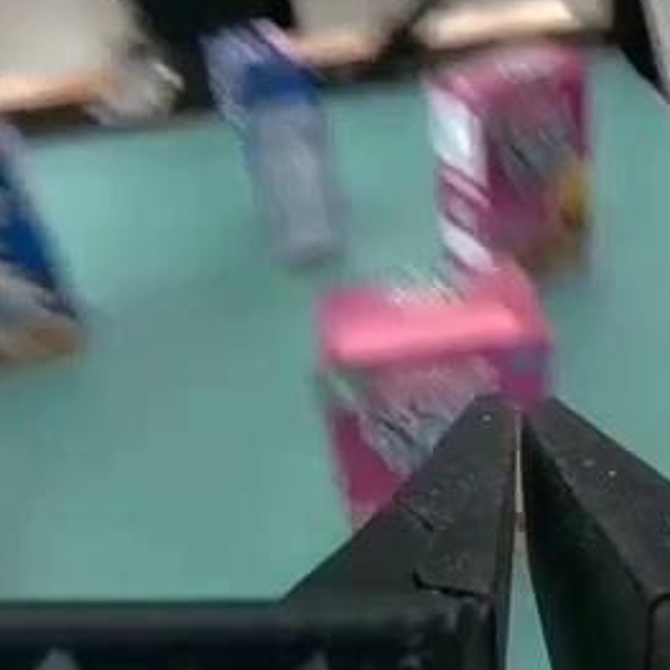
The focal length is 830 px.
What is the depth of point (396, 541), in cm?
6.7
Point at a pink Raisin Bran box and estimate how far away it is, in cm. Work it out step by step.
Pixel: (441, 342)
Opposite edges: (325, 410), (547, 377)
Apparent size = sqrt((547 - 325)^2 + (410 - 377)^2) = 224 px
Physical size ≈ 6.9 cm
Depth = focal length * physical size / apparent size = 830 * 6.9 / 224 = 25.6 cm
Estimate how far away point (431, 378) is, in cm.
25.3
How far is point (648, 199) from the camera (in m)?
0.531
